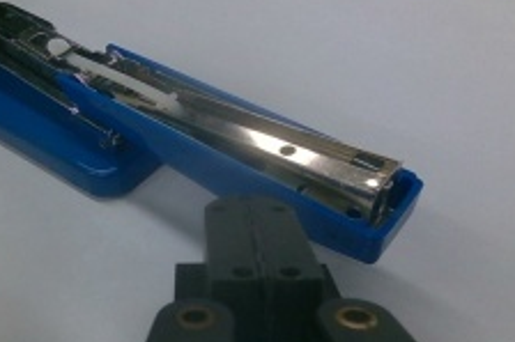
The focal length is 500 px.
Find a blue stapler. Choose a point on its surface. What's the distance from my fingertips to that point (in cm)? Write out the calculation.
Where the fingertips would meet: at (238, 235), depth ≈ 11.2 cm
Blue stapler: at (100, 113), depth ≈ 16.1 cm
Ahead = object depth - fingertip depth = 16.1 - 11.2 = 4.9 cm
Right of the fingertips ≈ -4.1 cm
Down from the fingertips ≈ -3.6 cm
Distance = √(ahead² + right² + down²) = √(4.9² + (-4.1)² + (-3.6)²) = 7.3 cm
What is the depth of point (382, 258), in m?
0.15
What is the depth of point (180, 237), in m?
0.16
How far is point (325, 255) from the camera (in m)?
0.15
